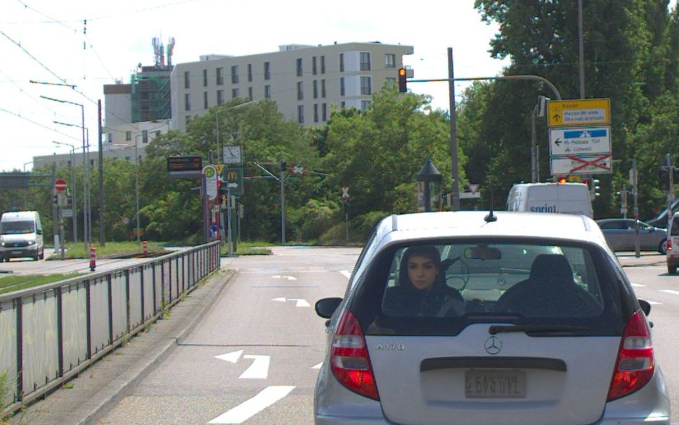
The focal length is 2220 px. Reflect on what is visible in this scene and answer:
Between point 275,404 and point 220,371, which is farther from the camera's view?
point 220,371

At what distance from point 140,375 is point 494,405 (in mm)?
10584

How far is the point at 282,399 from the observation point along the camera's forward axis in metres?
19.1

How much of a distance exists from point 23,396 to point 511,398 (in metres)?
4.96

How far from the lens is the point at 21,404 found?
1434cm

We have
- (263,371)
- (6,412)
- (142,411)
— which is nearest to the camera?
(6,412)

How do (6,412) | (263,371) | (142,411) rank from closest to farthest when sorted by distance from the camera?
1. (6,412)
2. (142,411)
3. (263,371)

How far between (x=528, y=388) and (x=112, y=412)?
7067mm

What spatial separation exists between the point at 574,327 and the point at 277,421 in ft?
23.0

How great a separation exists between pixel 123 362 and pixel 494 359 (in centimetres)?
1243

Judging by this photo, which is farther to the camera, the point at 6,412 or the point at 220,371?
the point at 220,371

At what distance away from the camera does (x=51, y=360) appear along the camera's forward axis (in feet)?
56.9

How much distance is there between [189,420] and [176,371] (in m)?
5.56

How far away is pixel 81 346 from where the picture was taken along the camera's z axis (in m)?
19.2

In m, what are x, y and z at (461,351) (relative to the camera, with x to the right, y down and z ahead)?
(0.57, 0.64, 10.35)

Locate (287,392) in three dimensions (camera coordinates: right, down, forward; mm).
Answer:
(-462, 1592, 19788)

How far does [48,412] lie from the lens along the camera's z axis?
52.5 feet

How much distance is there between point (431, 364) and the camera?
1033 cm

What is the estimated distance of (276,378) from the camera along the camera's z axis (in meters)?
21.6

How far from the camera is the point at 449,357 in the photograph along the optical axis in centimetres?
1031

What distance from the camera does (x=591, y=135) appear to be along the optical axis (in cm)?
7587

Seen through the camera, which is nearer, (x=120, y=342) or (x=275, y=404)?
(x=275, y=404)

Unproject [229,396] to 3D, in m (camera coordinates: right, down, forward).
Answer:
(-0.96, 1.60, 19.46)
